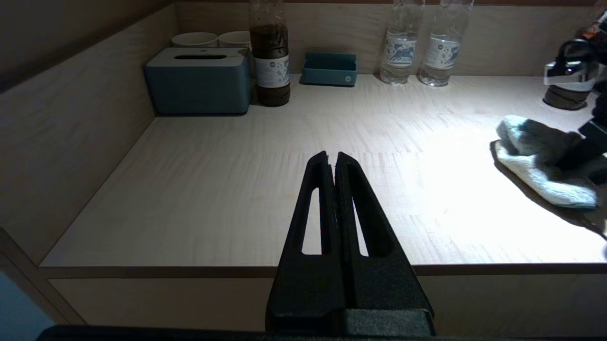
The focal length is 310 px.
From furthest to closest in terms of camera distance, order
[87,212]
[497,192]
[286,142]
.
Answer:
1. [286,142]
2. [497,192]
3. [87,212]

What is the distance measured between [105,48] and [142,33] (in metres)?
0.109

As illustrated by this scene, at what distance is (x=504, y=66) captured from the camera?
71.5 centimetres

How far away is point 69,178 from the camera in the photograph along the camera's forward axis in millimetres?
348

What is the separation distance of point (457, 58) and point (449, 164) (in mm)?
385

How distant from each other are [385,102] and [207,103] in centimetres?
33.6

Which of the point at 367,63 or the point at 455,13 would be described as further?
the point at 367,63

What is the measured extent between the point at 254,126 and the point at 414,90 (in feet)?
1.189

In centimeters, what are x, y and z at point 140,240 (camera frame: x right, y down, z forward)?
(-17.9, 7.2, 33.4)

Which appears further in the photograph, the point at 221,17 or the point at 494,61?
the point at 494,61

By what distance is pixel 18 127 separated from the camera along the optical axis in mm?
285

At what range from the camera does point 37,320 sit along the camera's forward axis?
0.322 m

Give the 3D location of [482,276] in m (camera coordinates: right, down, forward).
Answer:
(0.191, 0.110, 0.328)

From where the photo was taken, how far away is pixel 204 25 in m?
0.644

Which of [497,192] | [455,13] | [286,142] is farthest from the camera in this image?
[455,13]

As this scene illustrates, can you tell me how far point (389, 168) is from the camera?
0.438 m

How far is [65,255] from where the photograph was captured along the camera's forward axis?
0.316 metres

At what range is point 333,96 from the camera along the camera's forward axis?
626mm

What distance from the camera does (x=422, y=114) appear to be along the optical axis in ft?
1.865

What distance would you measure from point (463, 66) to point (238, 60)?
1.715 ft

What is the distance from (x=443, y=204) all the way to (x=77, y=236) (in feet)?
1.401

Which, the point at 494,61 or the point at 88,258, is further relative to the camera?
the point at 494,61

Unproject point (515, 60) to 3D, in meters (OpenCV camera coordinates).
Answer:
(0.490, -0.263, 0.707)
